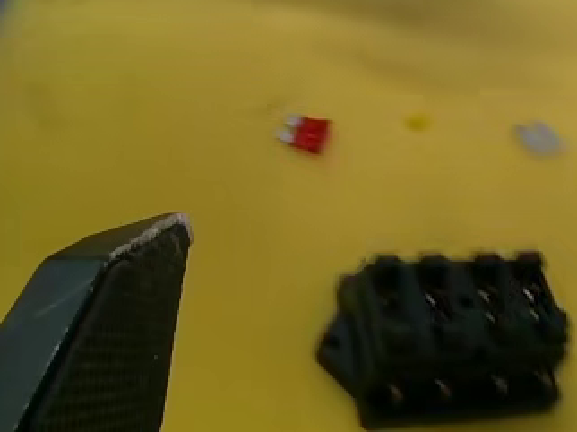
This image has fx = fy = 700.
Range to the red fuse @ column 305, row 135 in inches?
10.9
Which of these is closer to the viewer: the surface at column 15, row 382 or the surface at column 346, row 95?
surface at column 15, row 382
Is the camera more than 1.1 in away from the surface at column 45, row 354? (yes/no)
yes
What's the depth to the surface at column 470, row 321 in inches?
7.8
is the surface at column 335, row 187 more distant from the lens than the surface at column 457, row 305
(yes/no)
yes
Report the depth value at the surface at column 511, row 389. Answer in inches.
8.0
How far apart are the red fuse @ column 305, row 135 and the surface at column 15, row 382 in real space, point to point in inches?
8.7
